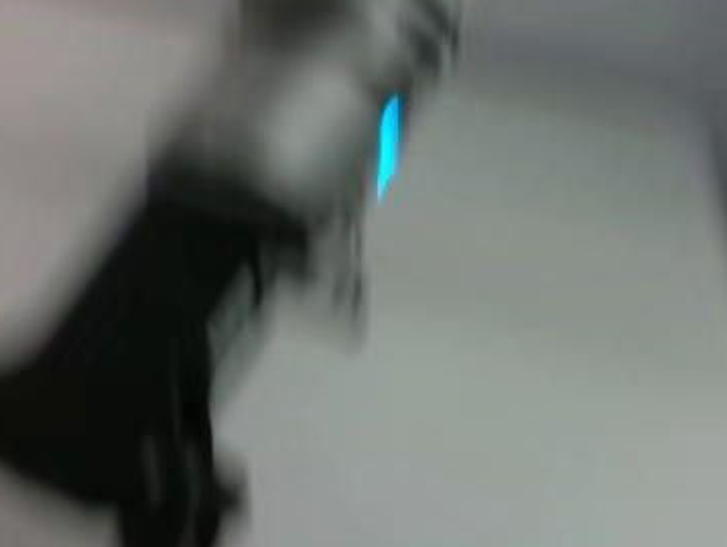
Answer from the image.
[INFO] direct distance the point at (70,413)–the point at (429,251) (cm): 35
[INFO] the point at (70,413) depth value (cm): 31
[INFO] the point at (435,324) vs the point at (551,220) nearer: point at (435,324)
[INFO] range the point at (486,501) to the point at (17,184) (cm): 29
